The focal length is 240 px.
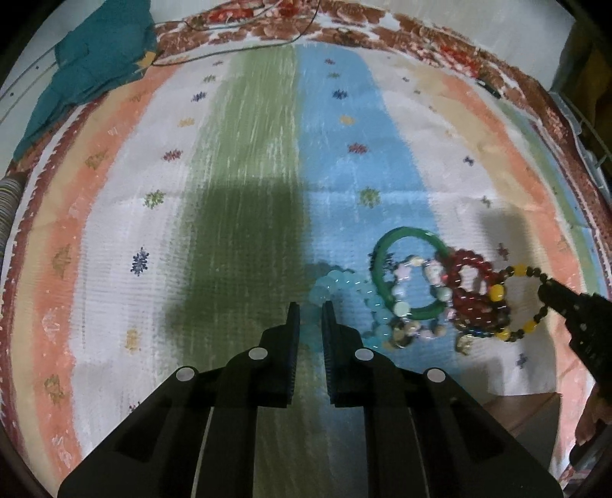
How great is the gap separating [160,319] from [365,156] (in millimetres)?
221

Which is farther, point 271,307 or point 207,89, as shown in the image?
point 207,89

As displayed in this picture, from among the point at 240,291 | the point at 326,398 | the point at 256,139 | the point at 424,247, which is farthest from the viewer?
the point at 256,139

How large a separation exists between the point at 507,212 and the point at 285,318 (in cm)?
26.8

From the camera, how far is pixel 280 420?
117 millimetres

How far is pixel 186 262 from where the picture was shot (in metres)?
0.151

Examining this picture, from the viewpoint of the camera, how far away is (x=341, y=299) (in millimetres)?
156

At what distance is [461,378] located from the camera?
13.8cm

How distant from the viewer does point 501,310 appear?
156 mm

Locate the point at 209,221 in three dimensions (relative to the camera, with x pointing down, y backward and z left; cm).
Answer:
(-2.4, -16.8, 7.7)

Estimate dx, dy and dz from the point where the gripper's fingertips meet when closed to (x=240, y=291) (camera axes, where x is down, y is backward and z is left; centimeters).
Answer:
(-0.9, -2.0, 4.6)

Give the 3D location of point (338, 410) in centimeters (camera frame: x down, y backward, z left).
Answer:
(10.1, -12.5, -1.8)

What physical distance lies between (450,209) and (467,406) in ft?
0.621

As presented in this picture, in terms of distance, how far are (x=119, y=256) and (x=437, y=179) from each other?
30.0 cm

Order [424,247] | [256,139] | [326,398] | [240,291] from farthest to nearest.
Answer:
[256,139], [424,247], [240,291], [326,398]

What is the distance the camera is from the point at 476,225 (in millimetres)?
188

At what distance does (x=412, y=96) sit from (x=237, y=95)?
0.257 meters

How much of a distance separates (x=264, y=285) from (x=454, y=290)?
0.143 m

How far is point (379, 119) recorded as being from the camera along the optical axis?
0.238 meters

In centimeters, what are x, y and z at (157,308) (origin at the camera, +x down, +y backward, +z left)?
(3.8, -13.5, 10.6)

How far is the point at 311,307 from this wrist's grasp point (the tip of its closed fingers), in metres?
0.022

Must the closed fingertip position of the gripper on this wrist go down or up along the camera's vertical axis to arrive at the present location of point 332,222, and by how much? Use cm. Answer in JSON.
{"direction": "up", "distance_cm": 5.8}

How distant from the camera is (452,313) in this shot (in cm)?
15.4

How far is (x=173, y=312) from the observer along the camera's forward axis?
0.136 metres

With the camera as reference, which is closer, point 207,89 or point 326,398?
point 326,398

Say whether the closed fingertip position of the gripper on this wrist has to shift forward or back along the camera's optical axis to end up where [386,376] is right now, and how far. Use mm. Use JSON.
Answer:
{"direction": "back", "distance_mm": 64}

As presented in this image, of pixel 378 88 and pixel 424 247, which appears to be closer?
pixel 424 247
